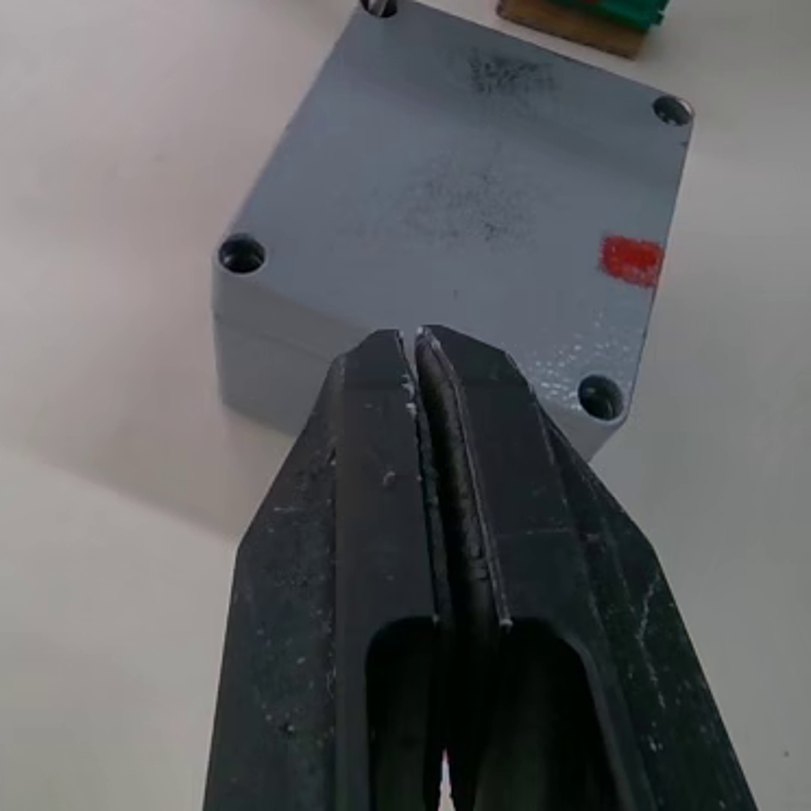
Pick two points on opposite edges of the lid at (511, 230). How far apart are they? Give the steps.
Physical size ≈ 6.8 cm
Edge pixels: (276, 147), (654, 282)
Apparent size = √((654 - 276)² + (282 - 147)²) = 401 px
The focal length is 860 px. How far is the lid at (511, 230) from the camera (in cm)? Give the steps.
Distance = focal length × physical size / apparent size = 860 × 6.8 / 401 = 14.6 cm
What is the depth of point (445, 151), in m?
0.15
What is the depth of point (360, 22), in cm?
16.4
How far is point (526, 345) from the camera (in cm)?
13.4
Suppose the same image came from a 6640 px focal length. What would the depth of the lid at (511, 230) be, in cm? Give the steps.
Distance = focal length × physical size / apparent size = 6640 × 6.8 / 401 = 112.6 cm
